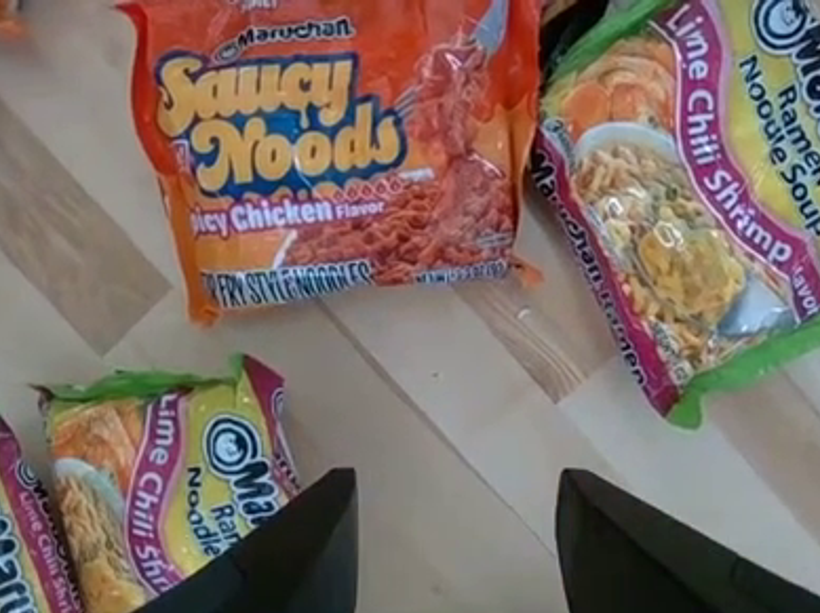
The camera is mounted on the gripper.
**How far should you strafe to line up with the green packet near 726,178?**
Best guess: 0.107 meters to the right.

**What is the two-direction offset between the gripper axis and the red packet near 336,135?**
You'd move 0.031 meters to the left and 0.053 meters up.

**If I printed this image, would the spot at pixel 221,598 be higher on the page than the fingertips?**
No.

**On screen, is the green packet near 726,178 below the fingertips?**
No.

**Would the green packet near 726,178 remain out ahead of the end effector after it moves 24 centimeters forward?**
No.

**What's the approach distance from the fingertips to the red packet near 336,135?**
0.152 meters or so.

